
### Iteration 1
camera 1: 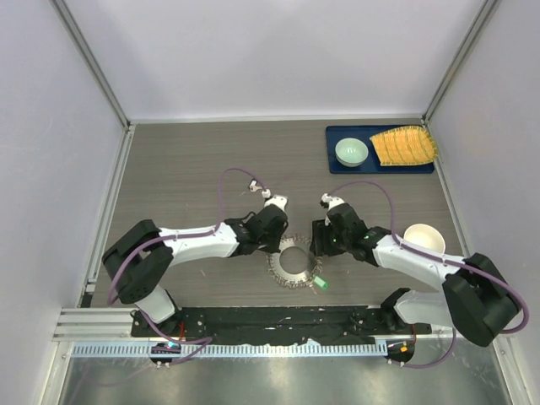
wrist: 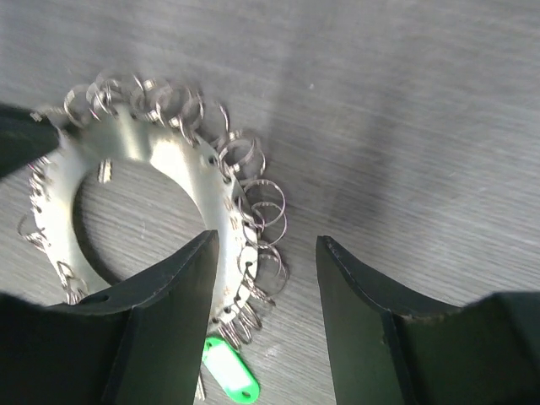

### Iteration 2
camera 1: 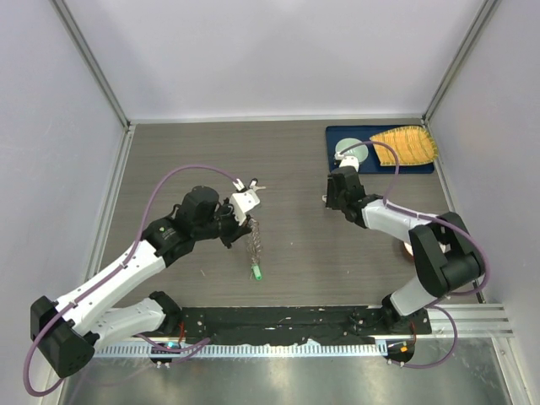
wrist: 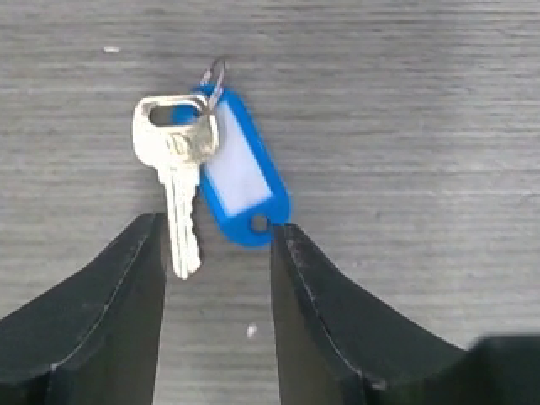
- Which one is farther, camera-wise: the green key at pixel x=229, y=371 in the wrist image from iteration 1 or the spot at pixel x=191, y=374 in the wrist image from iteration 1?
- the green key at pixel x=229, y=371 in the wrist image from iteration 1
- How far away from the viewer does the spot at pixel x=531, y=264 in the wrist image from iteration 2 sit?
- 19.2 centimeters
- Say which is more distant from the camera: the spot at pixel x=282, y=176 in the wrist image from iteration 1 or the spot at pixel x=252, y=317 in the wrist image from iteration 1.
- the spot at pixel x=252, y=317 in the wrist image from iteration 1
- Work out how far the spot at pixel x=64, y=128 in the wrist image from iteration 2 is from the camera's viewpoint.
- 18.7 centimeters
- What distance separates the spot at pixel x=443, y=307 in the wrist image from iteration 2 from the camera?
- 19.3 centimeters
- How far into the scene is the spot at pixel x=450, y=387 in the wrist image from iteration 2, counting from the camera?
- 4.1 centimeters
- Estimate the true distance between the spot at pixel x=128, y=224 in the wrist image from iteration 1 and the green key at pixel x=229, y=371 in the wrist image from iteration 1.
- 10.8 centimeters
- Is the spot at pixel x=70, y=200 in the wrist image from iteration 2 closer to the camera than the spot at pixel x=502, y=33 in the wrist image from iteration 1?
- no
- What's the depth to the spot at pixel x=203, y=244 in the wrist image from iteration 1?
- 12.4 centimeters
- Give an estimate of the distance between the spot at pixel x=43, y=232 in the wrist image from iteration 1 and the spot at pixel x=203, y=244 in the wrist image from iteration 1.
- 14.1 centimeters
